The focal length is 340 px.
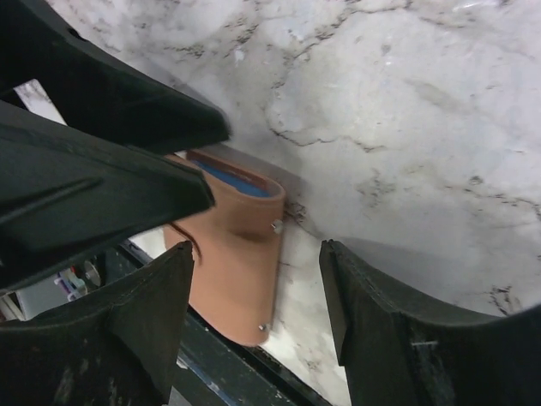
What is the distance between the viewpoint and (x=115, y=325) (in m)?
0.08

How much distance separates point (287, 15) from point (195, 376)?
301 millimetres

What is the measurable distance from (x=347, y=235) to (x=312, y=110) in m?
0.06

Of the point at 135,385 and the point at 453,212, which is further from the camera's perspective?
the point at 453,212

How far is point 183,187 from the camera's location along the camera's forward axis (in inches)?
4.46

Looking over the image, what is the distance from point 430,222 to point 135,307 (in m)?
0.11

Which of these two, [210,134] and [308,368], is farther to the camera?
[308,368]

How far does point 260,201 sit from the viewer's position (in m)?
0.15

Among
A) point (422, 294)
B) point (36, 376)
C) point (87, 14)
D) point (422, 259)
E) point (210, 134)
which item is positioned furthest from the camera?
point (87, 14)

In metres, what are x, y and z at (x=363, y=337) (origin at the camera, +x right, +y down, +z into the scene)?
(0.026, 0.037, 0.091)

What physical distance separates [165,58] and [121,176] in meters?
0.11

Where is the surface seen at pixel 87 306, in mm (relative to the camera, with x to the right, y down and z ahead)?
(-44, 25, 80)

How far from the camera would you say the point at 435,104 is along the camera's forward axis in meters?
0.11

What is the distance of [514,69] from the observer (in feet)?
0.32

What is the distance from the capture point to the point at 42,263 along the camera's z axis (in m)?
0.12

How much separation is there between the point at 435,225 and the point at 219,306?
0.12 m

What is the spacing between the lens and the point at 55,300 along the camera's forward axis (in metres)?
0.51

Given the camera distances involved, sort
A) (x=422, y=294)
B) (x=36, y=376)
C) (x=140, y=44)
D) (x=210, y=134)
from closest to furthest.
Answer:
(x=36, y=376) → (x=422, y=294) → (x=210, y=134) → (x=140, y=44)

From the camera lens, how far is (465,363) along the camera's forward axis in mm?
48

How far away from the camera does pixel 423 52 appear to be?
0.359ft

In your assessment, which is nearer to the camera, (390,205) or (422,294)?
(422,294)

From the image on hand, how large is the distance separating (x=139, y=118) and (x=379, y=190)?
11.7cm

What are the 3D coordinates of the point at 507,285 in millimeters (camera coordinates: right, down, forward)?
(85, 30, 118)
